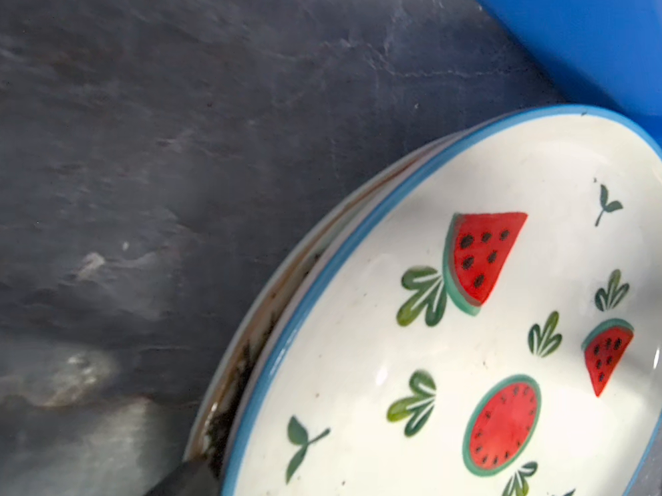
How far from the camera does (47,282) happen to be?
11.0cm

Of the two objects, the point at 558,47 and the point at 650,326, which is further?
the point at 650,326

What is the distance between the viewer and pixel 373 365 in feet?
0.419

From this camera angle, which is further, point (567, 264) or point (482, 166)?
point (567, 264)

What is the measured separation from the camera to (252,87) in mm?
117

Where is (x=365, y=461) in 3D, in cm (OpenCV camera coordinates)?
(1.2, 5.9, 13.7)

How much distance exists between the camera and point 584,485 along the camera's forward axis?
0.197 meters

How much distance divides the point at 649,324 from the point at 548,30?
0.137 metres

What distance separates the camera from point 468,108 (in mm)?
149

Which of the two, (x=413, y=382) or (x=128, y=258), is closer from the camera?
(x=128, y=258)

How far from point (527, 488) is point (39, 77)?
0.206m

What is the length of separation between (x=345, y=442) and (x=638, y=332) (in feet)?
0.481

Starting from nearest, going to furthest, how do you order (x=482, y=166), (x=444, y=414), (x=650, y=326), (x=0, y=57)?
(x=0, y=57) → (x=482, y=166) → (x=444, y=414) → (x=650, y=326)

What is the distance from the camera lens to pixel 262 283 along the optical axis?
132 millimetres

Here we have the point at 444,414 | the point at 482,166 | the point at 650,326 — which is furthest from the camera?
the point at 650,326

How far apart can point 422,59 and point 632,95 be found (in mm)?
74

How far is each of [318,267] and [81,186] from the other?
0.052 metres

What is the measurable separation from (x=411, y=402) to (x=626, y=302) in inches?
4.39

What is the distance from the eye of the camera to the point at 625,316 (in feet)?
0.585

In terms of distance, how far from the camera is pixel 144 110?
10.9 centimetres

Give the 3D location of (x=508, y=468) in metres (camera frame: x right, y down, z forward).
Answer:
(0.072, 0.083, 0.173)

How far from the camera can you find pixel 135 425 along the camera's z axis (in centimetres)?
12.7

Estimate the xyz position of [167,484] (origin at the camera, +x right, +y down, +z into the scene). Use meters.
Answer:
(-0.029, 0.041, 0.094)
